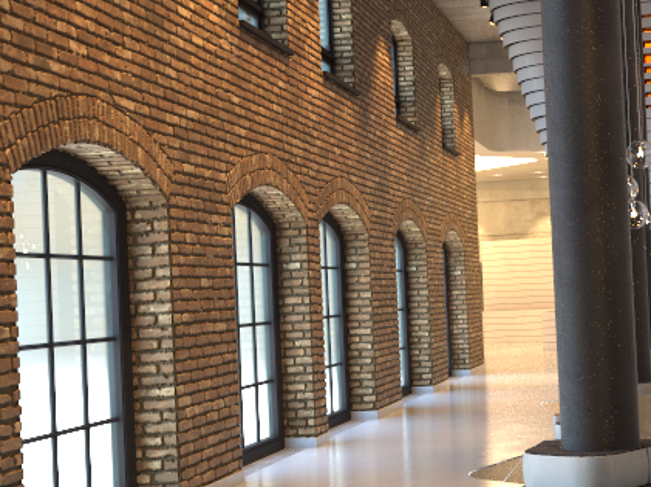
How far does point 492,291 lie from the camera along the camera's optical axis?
1505 inches

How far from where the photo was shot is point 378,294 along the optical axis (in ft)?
54.8

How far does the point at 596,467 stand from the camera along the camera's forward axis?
603 cm

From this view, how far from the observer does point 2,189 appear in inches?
298

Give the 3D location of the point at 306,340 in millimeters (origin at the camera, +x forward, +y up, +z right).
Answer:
(13589, -968, -177)

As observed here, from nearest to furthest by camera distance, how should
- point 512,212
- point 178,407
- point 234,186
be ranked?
point 178,407
point 234,186
point 512,212

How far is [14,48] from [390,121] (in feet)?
34.6

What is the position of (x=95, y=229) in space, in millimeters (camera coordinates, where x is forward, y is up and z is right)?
(9629, 94, -1580)

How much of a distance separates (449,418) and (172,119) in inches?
274

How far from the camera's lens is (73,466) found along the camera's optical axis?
910 centimetres

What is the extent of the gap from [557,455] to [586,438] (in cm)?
18

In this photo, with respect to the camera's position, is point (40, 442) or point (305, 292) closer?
point (40, 442)

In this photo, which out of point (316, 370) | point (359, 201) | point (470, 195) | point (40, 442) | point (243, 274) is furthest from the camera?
point (470, 195)

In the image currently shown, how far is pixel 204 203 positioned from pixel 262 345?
112 inches

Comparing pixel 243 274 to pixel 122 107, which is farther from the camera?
pixel 243 274

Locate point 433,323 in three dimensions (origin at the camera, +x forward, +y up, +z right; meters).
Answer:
(20.42, -1.21, 1.63)

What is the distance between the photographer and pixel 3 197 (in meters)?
7.61

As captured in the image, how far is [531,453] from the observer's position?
626 centimetres

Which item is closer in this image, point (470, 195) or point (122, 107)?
point (122, 107)

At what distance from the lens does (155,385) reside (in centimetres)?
995

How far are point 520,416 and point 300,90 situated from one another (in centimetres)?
470

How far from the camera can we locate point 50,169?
8.90m

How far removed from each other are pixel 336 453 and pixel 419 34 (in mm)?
9292
